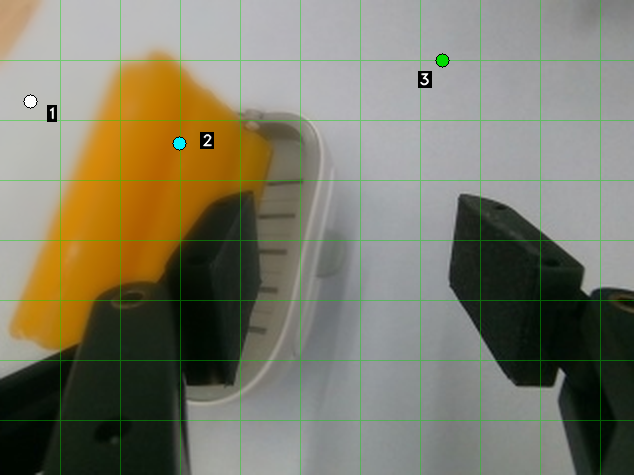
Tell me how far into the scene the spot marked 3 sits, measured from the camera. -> About 26.1 centimeters
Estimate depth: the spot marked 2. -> About 17.2 centimeters
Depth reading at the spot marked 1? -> About 26.6 centimeters
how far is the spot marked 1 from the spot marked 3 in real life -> About 25.6 centimeters
